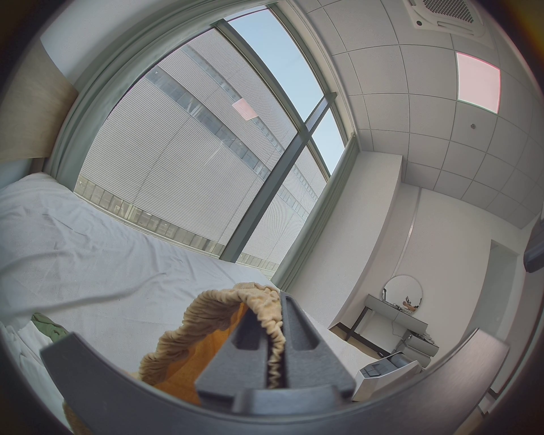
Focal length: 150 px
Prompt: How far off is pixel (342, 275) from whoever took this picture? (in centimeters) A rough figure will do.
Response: That's 170 cm.

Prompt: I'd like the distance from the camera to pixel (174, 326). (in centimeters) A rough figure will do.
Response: Roughly 34 cm.

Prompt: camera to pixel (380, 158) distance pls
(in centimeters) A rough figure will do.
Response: Maybe 205 cm.

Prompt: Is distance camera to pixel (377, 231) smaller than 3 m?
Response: yes

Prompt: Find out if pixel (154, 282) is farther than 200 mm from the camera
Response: yes

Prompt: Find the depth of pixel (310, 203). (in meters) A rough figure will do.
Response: 2.00 m or so.

